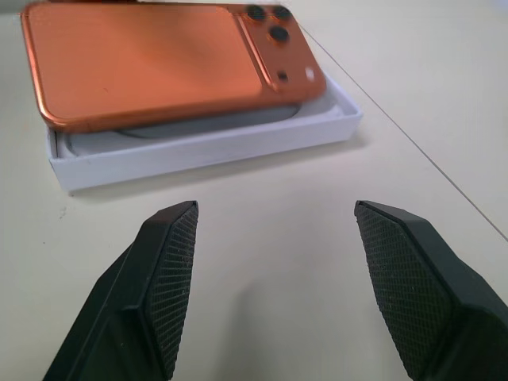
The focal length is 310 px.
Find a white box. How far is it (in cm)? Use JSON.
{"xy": [207, 148], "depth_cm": 17.3}
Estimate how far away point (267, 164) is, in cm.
19.2
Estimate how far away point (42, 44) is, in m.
0.157
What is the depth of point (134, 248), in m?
0.068
